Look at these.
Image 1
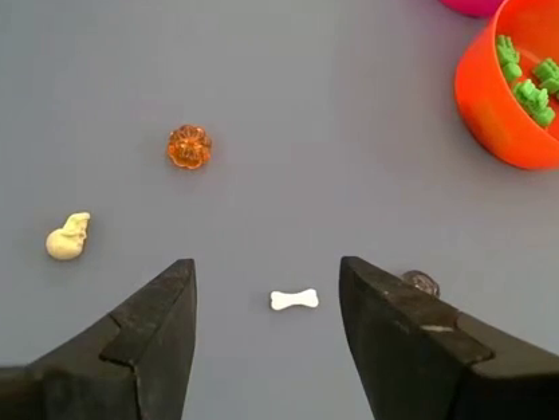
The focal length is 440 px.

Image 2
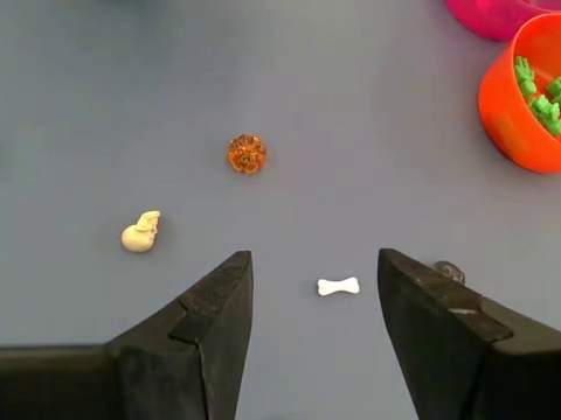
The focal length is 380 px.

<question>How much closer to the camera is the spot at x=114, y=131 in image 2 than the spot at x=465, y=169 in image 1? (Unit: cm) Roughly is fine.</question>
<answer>7 cm</answer>
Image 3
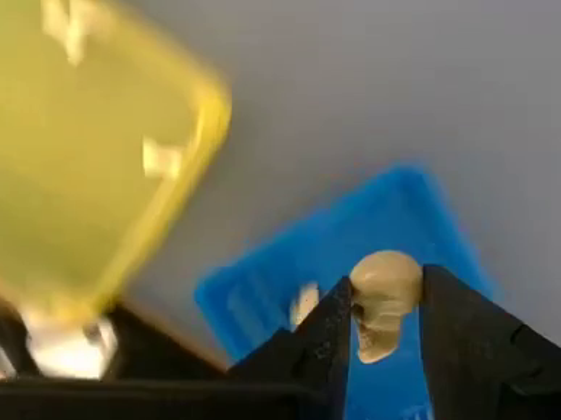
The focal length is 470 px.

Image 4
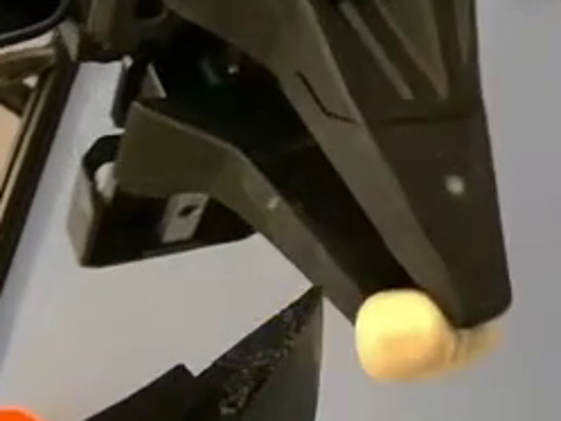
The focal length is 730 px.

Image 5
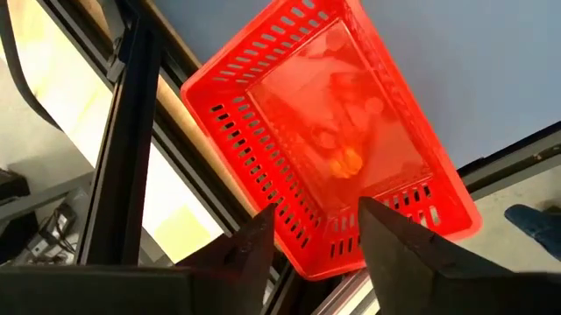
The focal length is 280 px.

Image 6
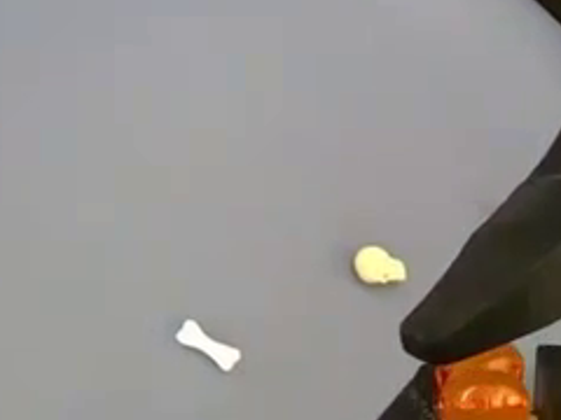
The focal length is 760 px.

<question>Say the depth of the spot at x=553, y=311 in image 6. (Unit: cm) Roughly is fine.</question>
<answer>approximately 9 cm</answer>
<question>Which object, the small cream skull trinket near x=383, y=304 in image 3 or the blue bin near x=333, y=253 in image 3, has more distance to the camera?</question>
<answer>the blue bin</answer>
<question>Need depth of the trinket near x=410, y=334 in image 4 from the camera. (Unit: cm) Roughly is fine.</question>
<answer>approximately 12 cm</answer>
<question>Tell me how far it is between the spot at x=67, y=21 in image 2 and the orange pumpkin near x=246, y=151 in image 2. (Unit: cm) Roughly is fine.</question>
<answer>approximately 14 cm</answer>
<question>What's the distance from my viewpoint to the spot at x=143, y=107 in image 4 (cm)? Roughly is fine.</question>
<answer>approximately 16 cm</answer>
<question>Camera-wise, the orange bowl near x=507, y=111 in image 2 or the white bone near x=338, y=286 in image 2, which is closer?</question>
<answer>the white bone</answer>
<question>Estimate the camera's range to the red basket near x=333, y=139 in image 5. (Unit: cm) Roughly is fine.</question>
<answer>approximately 21 cm</answer>
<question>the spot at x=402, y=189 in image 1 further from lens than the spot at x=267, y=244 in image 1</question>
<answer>yes</answer>
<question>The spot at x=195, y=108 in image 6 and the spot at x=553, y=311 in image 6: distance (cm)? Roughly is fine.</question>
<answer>approximately 27 cm</answer>
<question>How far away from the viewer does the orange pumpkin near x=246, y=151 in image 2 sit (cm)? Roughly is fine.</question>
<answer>approximately 23 cm</answer>
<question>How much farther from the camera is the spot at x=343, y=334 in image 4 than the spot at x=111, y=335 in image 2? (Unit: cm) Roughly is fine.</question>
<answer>16 cm</answer>
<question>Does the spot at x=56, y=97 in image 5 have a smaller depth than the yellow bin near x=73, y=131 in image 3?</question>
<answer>no</answer>
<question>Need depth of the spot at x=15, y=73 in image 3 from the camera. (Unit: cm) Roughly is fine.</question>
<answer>approximately 26 cm</answer>
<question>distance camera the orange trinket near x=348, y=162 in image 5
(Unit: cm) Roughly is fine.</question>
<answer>approximately 21 cm</answer>
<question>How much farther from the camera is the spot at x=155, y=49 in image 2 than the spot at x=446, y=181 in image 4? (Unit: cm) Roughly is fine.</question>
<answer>12 cm</answer>
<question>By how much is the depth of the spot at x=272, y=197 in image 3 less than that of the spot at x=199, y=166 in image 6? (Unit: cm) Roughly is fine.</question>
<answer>8 cm</answer>
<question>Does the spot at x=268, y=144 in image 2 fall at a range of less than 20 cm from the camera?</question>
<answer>no</answer>
